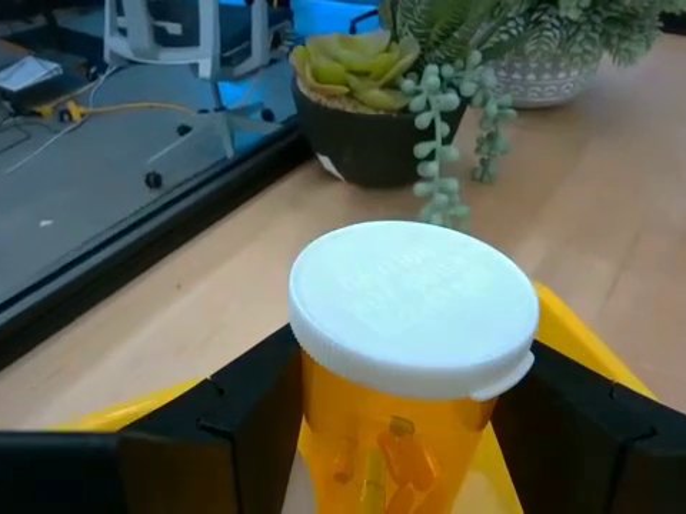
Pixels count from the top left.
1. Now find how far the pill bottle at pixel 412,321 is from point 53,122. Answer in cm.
282.2cm
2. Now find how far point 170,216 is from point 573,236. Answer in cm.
20.9cm
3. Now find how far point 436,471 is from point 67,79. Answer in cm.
311.5cm
